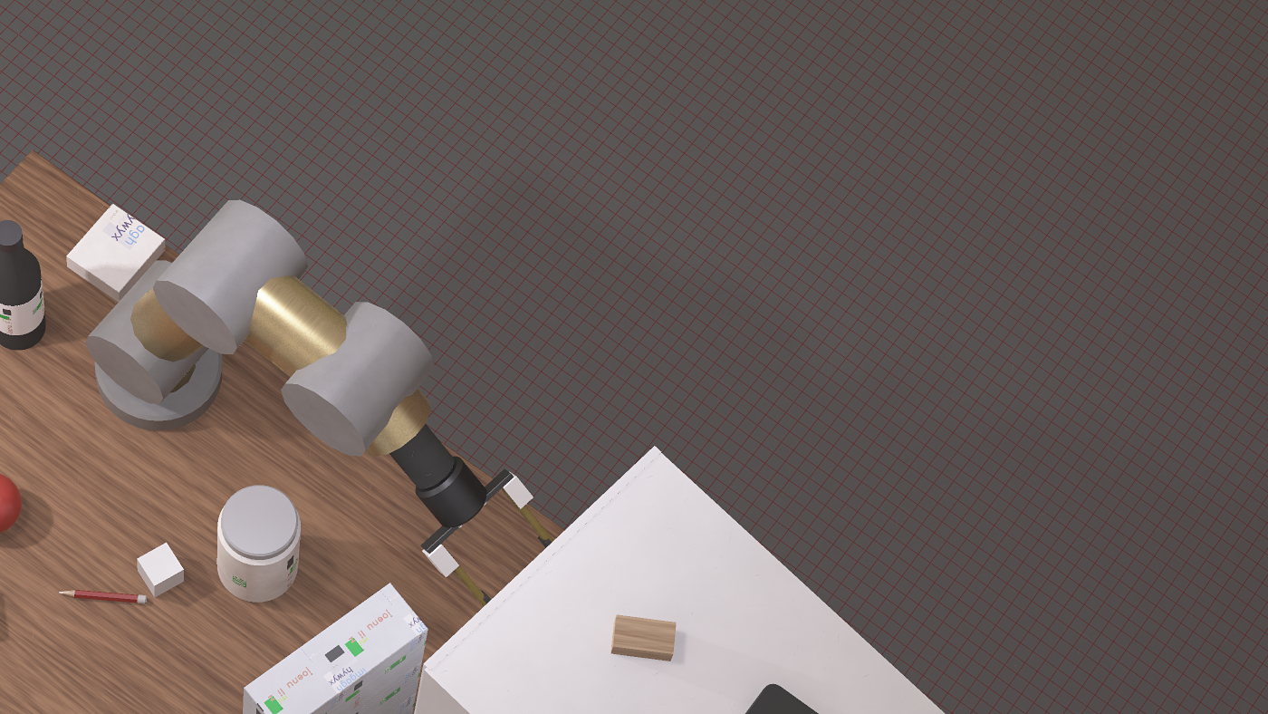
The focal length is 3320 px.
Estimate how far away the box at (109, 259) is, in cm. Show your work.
Actual size ~ 8.9 cm
Endpoints: (90, 282), (141, 223)
Size in pixels = sqrt((141 - 90)**2 + (282 - 223)**2) = 78 px
Distance = focal length * actual size / size in pixels = 3320 * 8.9 / 78 = 378.8 cm
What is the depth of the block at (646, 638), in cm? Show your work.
Actual size ~ 5.7 cm
Endpoints: (613, 634), (674, 642)
Size in pixels = sqrt((674 - 613)**2 + (642 - 634)**2) = 62 px
Distance = focal length * actual size / size in pixels = 3320 * 5.7 / 62 = 305.2 cm
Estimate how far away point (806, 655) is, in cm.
307.6
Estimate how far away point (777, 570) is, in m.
3.11
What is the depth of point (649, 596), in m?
3.08
